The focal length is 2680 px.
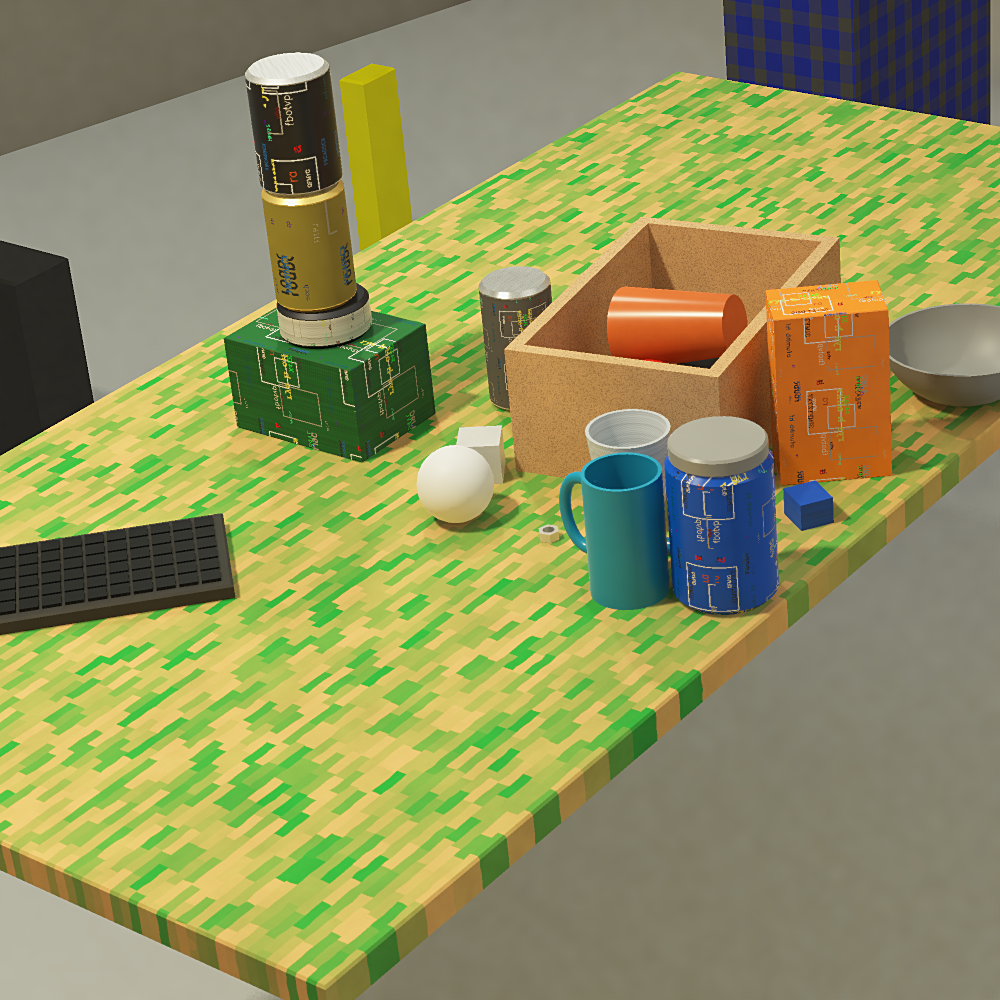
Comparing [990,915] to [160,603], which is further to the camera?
[990,915]

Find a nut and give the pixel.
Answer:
[549, 533]

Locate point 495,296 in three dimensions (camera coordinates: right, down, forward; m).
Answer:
(-0.004, -0.185, 2.432)

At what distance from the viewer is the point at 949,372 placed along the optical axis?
247.2 cm

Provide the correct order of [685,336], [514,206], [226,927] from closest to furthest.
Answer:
[226,927] → [685,336] → [514,206]

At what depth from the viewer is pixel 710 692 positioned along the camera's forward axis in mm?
2092

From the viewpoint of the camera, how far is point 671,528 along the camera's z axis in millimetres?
2131

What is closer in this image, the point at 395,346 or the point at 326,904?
the point at 326,904

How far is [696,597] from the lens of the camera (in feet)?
7.009

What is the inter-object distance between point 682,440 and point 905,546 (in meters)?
1.784

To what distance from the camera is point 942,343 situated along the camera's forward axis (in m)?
2.488

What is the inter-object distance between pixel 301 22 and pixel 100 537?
12.318 ft

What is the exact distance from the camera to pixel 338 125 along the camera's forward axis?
5.535m

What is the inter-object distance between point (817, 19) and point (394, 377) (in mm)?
1442

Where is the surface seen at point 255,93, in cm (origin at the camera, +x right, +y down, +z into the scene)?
(-21.2, -35.3, 232.6)

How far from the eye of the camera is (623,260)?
250.6 centimetres

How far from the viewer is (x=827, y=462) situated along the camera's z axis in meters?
2.310

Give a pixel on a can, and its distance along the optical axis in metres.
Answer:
(294,124), 2.328 metres

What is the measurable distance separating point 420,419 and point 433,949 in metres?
0.875
